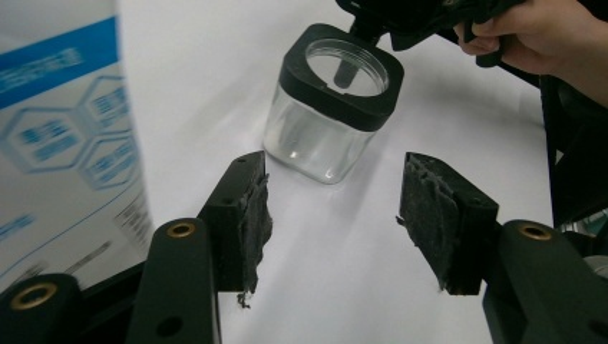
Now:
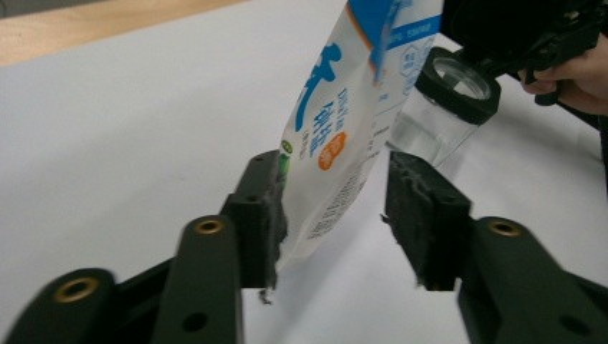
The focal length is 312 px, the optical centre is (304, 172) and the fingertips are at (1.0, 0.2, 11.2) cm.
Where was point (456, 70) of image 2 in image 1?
[350, 53]
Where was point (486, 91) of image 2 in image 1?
[385, 77]
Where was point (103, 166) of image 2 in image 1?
out of view
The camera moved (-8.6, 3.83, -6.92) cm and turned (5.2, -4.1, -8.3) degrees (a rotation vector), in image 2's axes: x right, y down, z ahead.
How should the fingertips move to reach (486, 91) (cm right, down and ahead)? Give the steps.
In image 1: (385, 77)
Lens distortion: small
Corrected for the turn = (385, 77) rotated by (-5.2, 4.1, 8.3) degrees = (418, 120)
Disparity in x = 418 - 486 = -68 px
Pixels from centre = 418 - 304 = 114 px
Depth = (focal length * move right - pixels from centre * move ahead) / disparity = (312 * (-8.6) - 114 * (-6.92)) / (-68) = (-2683.2 - (-788.88)) / (-68) = -1894.32 / (-68) = 27.9 cm
Right of the camera ≈ 16.5 cm
Down from the camera ≈ -7.3 cm
Offset = (right, down, depth) - fingertips = (16.5, -7.3, 27.9) - (1.0, 0.2, 11.2) = (15.5, -7.5, 16.7) cm
Between the fingers? no
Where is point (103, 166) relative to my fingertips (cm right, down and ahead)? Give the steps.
In image 1: out of view, so can't triangulate
Depth by eye ≈ 20.8 cm
Right of the camera = (x - centre x) * depth / focal length = (103 - 304) * 20.8 / 312 = -13.4 cm
Down from the camera = (y - centre y) * depth / focal length = (166 - 172) * 20.8 / 312 = -0.4 cm
Offset = (right, down, depth) - fingertips = (-13.4, -0.4, 20.8) - (1.0, 0.2, 11.2) = (-14.4, -0.6, 9.6) cm
Between the fingers? no
